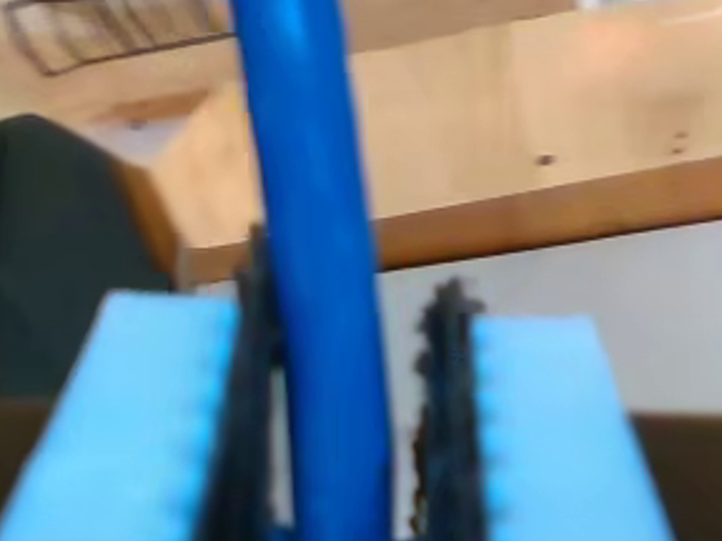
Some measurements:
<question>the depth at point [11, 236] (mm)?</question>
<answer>1323 mm</answer>
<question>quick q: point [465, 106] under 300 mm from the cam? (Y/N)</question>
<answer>N</answer>
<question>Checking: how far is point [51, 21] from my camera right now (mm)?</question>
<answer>484 mm</answer>
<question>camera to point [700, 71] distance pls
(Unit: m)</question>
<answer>0.659 m</answer>
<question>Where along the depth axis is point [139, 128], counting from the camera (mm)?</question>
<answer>538 mm</answer>
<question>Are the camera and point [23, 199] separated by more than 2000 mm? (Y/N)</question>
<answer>N</answer>
